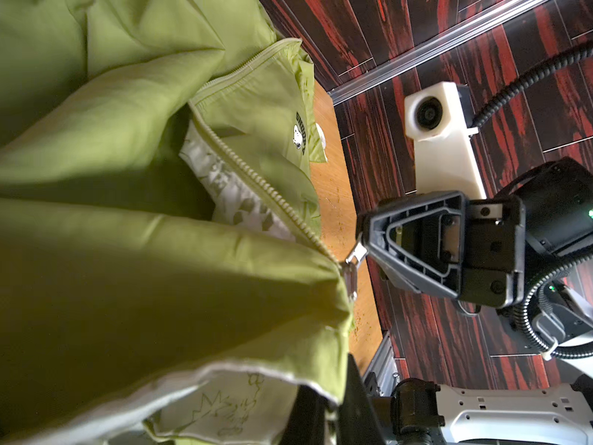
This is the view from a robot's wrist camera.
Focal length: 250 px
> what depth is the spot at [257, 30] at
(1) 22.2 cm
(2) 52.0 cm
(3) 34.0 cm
3
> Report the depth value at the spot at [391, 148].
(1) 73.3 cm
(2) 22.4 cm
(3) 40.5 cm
1
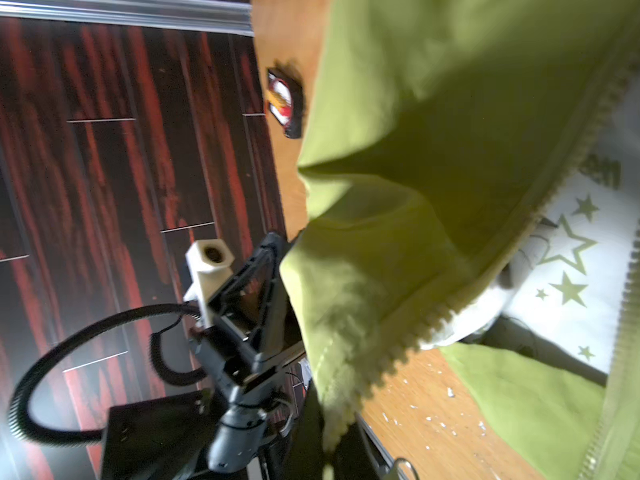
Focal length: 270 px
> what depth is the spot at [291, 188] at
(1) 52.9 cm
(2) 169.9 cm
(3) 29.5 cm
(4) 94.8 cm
1
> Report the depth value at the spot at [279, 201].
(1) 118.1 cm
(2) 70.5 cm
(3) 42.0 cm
2
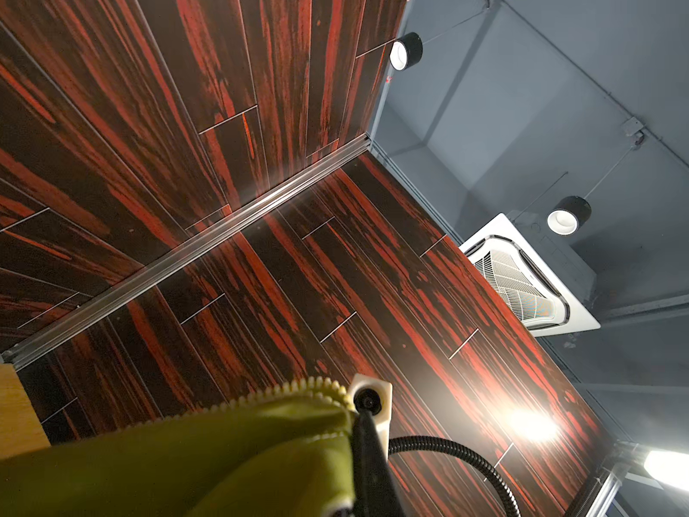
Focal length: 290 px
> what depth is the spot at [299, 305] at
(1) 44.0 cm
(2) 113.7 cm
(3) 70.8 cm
3
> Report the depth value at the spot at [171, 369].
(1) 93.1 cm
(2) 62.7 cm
2
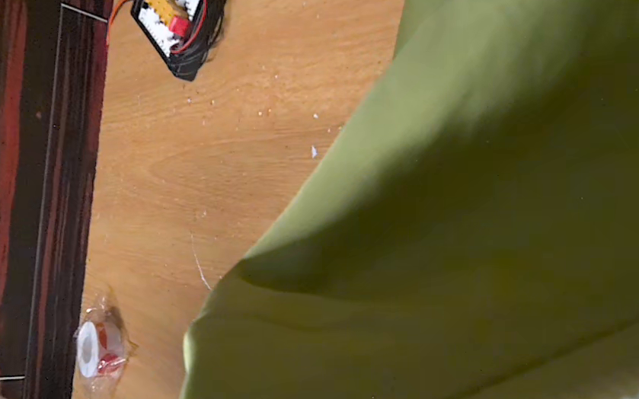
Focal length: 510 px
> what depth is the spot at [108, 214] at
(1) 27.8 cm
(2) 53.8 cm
2
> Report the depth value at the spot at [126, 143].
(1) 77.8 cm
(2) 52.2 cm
2
